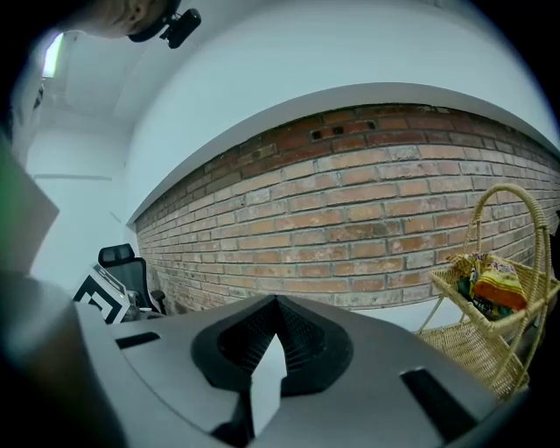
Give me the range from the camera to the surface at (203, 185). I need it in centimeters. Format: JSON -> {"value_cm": 62.0}
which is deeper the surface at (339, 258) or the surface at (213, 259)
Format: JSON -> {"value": "surface at (213, 259)"}
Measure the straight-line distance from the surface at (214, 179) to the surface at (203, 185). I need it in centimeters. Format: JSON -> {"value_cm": 9.2}
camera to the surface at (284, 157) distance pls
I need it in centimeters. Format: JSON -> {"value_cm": 44.7}
